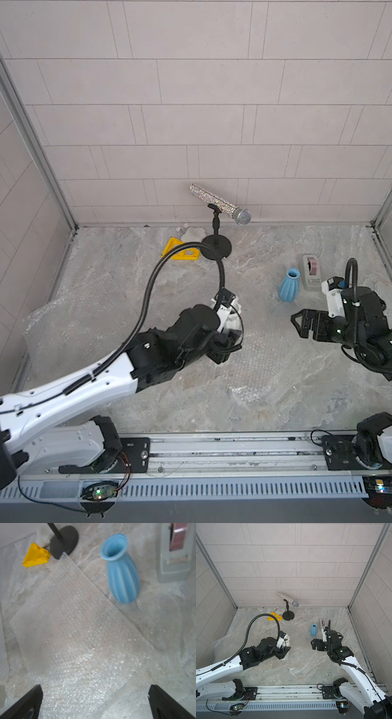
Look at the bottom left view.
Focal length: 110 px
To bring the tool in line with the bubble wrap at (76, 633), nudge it left.
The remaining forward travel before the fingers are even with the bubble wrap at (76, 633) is 19.6cm.
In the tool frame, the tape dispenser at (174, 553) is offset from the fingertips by 15.1cm right, 11.0cm up and 18.9cm forward.
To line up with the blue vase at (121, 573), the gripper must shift right.
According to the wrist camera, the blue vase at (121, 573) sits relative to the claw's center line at 7.8cm up.
